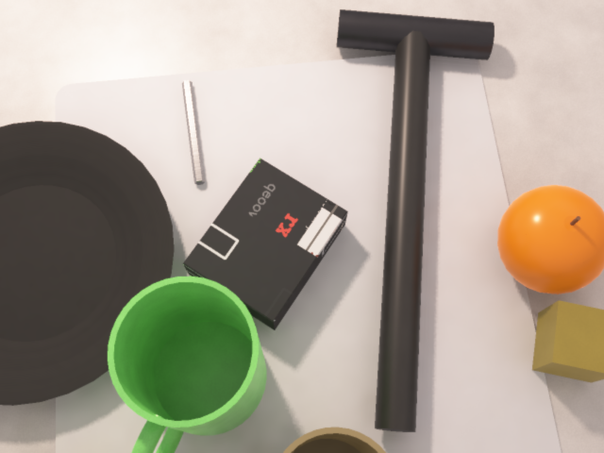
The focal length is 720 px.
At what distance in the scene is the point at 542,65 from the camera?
0.529 m

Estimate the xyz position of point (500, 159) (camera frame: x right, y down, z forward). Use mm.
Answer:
(140, -48, 505)

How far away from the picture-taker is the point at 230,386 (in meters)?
0.447

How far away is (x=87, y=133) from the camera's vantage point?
0.484 meters

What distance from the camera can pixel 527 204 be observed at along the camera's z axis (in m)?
0.436

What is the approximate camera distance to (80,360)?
1.448ft

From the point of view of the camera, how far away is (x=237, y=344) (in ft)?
1.495

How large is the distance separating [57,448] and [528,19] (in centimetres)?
44.7

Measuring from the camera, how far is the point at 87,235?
47.7 cm

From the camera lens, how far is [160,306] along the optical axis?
38.8 cm

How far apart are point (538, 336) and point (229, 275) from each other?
201mm

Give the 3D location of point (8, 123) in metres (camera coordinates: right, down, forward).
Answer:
(-0.209, -0.073, 0.509)

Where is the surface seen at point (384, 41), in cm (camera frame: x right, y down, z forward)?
(5.9, -13.2, 50.9)

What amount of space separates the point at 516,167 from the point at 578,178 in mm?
43

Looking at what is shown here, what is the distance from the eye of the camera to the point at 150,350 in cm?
42.7

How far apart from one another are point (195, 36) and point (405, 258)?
23.1cm

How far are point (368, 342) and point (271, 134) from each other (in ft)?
0.526

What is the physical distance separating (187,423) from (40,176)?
23.3cm
